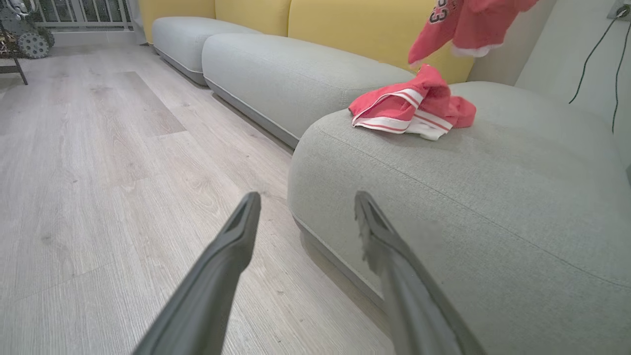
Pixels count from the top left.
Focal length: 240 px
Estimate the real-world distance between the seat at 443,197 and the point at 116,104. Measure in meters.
Just about 1.630 m.
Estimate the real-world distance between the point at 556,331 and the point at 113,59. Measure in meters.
Just about 2.975 m.
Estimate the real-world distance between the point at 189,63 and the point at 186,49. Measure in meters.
Just about 0.093 m.
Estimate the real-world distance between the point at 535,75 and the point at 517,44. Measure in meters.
Just about 0.198 m.
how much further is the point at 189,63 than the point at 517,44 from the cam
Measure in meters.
by 0.552 m
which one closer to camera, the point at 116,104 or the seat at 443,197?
The seat at 443,197 is closest.
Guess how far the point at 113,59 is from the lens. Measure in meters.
I'd say 2.066 m.
